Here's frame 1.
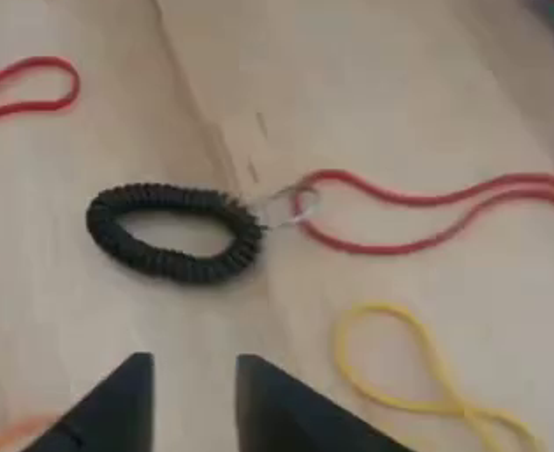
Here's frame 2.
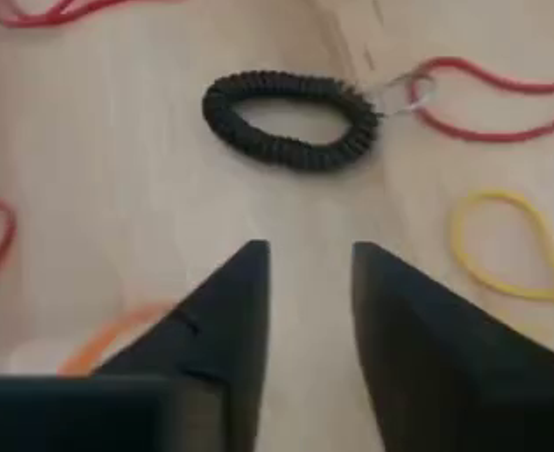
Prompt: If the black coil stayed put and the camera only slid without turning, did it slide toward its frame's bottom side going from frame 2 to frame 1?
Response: no

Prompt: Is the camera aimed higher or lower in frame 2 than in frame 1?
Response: lower

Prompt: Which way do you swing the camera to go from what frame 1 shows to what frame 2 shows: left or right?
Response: left

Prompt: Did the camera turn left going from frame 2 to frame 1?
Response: no

